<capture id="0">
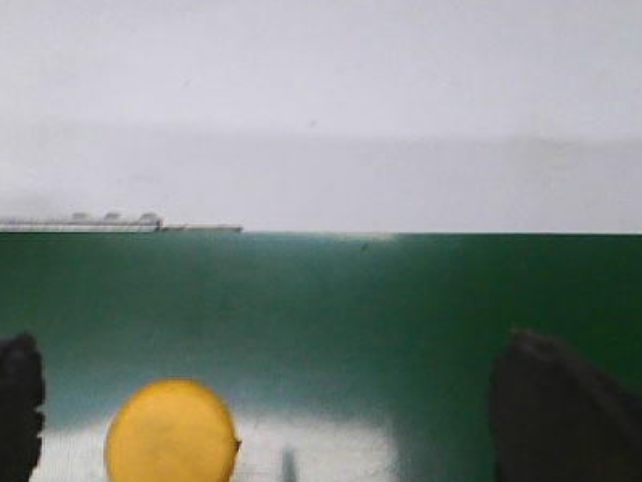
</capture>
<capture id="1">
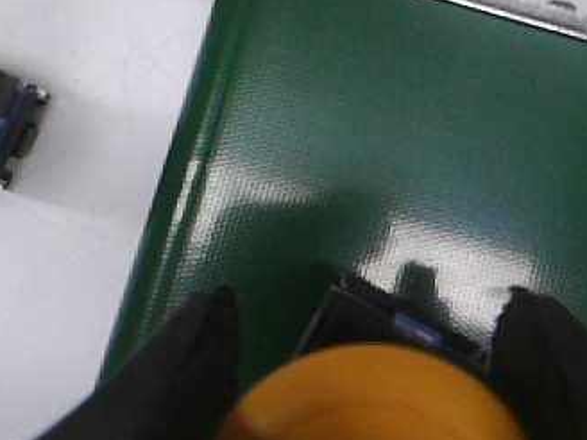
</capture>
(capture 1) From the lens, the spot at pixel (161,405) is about 9.7 centimetres away.
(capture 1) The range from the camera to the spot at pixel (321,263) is 17.8 centimetres.
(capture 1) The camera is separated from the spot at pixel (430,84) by 17.7 centimetres.
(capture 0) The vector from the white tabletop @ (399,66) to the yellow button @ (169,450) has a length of 28.6 centimetres.
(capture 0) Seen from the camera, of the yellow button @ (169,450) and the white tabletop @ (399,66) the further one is the white tabletop.
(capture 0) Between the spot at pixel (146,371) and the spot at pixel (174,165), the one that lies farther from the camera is the spot at pixel (174,165).
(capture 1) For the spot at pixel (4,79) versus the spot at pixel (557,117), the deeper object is the spot at pixel (4,79).
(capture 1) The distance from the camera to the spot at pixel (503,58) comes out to 17.7 centimetres.
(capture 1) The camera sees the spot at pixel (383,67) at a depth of 17.8 centimetres.
